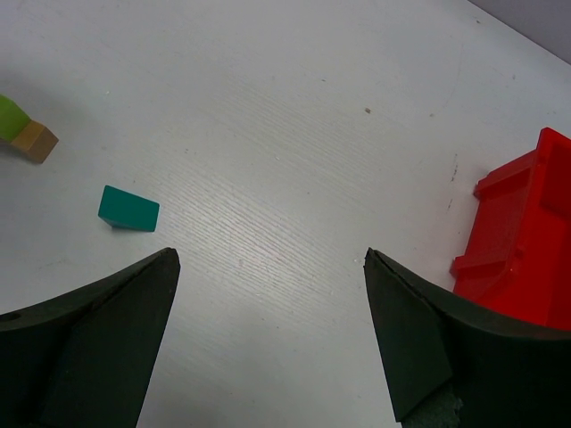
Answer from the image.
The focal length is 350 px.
Operator question: is the glossy red bin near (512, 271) to the gripper's left in this view? (Y/N) Answer: N
Compute the lateral displacement of the lime-green block near (14, 119) from the center of the fingertips. Use millimeters. No need to be exact. Answer: left 200 mm
Could you work out how far sideways the hand must move to line up with the teal block near (123, 209) in millimeters? No need to be exact. Answer: left 121 mm
Tell me the along-axis distance from the gripper's tips to the lime-green block near (14, 119). Use millimeters. No need to be exact. Answer: about 140 mm
How far ahead of the fingertips, along the approach axis, is the tan base block near (37, 140) in millimeters? No need to be exact. Answer: about 138 mm
depth from camera for the glossy red bin
Use millimeters. No need to be exact. Answer: about 256 mm
Tell me whether the tan base block near (37, 140) is left or right of the end effector. Answer: left
How far off is the teal block near (123, 209) from whoever took this picture in millimeters? No need to be exact. Answer: about 272 mm
